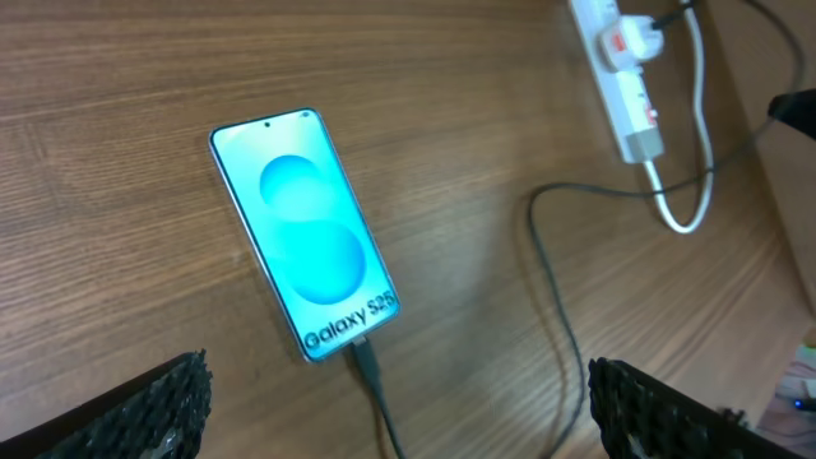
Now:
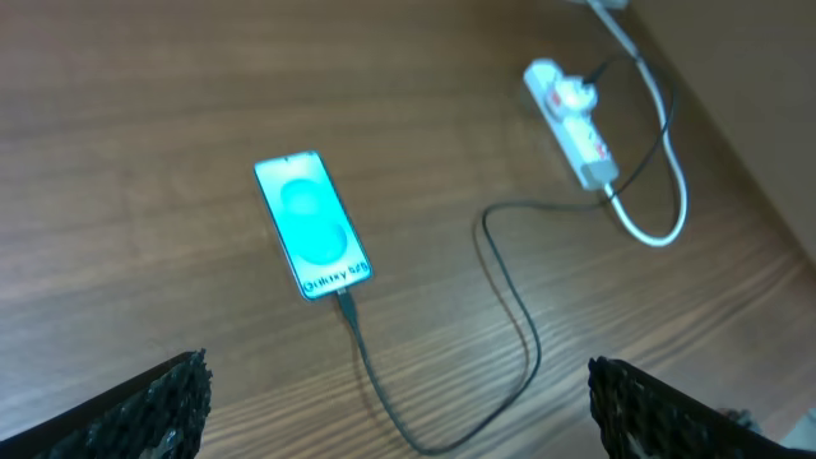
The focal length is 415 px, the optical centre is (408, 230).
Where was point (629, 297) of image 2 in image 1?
[657, 298]
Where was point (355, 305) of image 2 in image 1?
[375, 357]
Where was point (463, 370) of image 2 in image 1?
[504, 421]
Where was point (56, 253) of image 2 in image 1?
out of view
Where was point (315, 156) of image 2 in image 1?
[312, 117]
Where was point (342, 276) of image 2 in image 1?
[360, 318]
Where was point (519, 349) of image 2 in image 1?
[558, 382]
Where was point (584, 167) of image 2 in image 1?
[631, 137]
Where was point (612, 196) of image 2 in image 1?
[653, 175]
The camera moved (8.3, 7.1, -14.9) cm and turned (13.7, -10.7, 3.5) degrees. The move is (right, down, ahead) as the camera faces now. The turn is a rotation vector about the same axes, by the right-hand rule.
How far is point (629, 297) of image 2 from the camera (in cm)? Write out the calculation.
Match in image 1: (657, 298)
Lens distortion: small
With the camera's turn undone = (657, 298) rotated by (-13.7, 10.7, -3.5) degrees = (811, 404)
Disparity in x = 811 - 629 = 182 px
Pixels from centre = 811 - 408 = 403 px
Depth = (focal length · move right - pixels from centre · move ahead) / disparity = (415 · 8.3 - 403 · (-14.9)) / 182 = (3444.5 - (-6004.7)) / 182 = 9449.2 / 182 = 51.9 cm
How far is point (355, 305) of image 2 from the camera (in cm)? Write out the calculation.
Match in image 1: (375, 357)
Lens distortion: small
With the camera's turn undone = (375, 357) rotated by (-13.7, 10.7, -3.5) degrees = (466, 477)
Disparity in y = 477 - 305 = 172 px
Pixels from centre = 477 - 230 = 247 px
Depth = (focal length · move down - pixels from centre · move ahead) / disparity = (415 · 7.1 - 247 · (-14.9)) / 172 = (2946.5 - (-3680.3)) / 172 = 6626.8 / 172 = 38.5 cm
